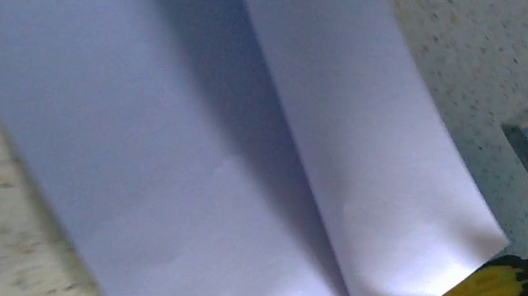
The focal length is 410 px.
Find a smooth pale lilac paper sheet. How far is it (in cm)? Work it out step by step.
Location: (125, 78)
Opposite edges: (51, 204), (284, 122)
Span in the image = √((284 − 51)² + (204 − 122)²) = 247 px
True span ≈ 8.0 cm
Depth = focal length × true span / span in the image = 410 × 8.0 / 247 = 13.3 cm
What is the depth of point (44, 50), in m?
0.114
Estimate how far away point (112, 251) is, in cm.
12.5
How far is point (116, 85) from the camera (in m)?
0.124
